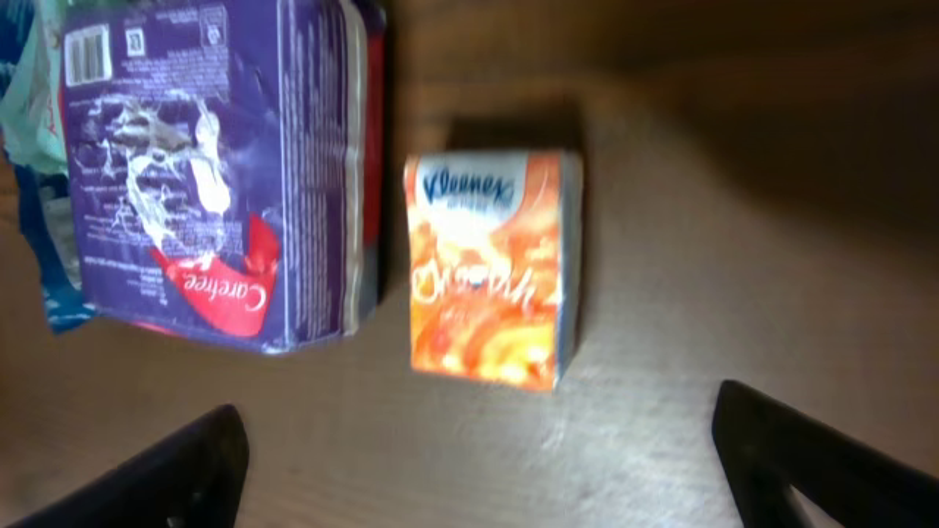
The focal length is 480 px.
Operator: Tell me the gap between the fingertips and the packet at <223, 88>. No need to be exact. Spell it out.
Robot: Twelve centimetres
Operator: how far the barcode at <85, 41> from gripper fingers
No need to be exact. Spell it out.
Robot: Nineteen centimetres
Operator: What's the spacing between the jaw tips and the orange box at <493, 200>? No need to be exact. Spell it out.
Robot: Seven centimetres
